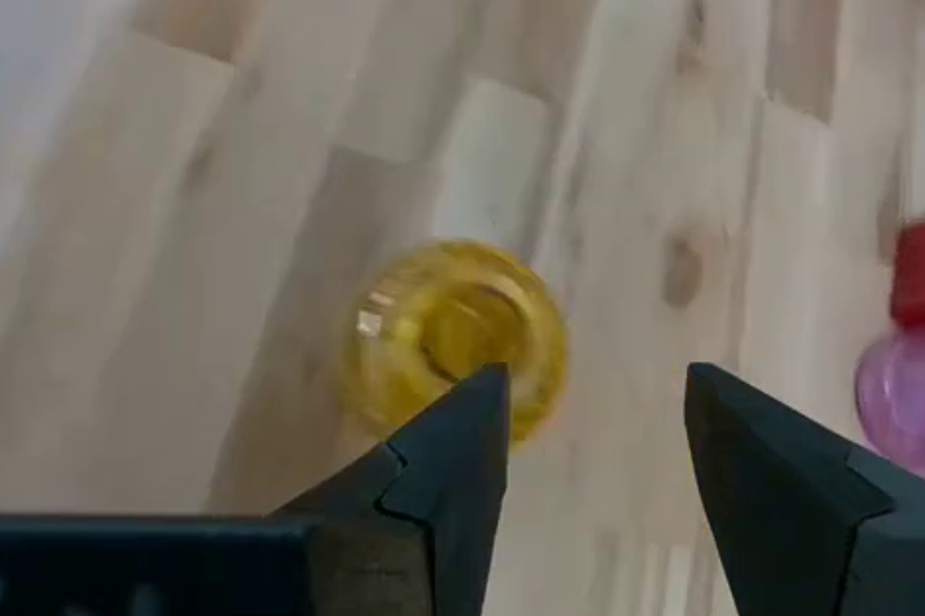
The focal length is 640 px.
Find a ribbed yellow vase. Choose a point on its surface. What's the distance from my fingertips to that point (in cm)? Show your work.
Where the fingertips would meet: pixel (609, 391), depth ≈ 11.0 cm
Ribbed yellow vase: pixel (455, 313), depth ≈ 14.8 cm
Ahead = object depth - fingertip depth = 14.8 - 11.0 = 3.8 cm
Right of the fingertips ≈ -3.2 cm
Down from the fingertips ≈ -1.1 cm
Distance = sqrt(ahead^2 + right^2 + down^2) = sqrt(3.8^2 + (-3.2)^2 + (-1.1)^2) = 5.1 cm
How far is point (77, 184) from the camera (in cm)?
21.6
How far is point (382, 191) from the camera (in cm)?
24.6
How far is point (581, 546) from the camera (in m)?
0.236
